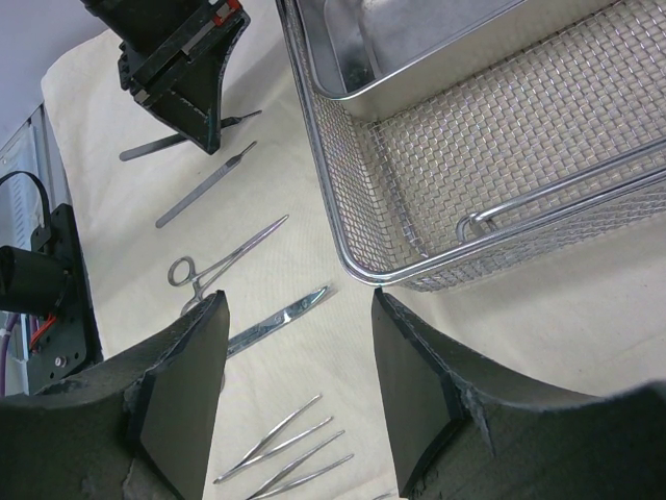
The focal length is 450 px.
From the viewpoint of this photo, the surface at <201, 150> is 16.1 in away.
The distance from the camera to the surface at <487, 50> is 10.8 in.
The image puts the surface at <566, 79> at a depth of 10.5 in.
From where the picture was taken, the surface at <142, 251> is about 16.2 in away.
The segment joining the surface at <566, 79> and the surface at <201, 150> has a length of 11.5 in.
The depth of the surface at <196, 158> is 16.1 in.
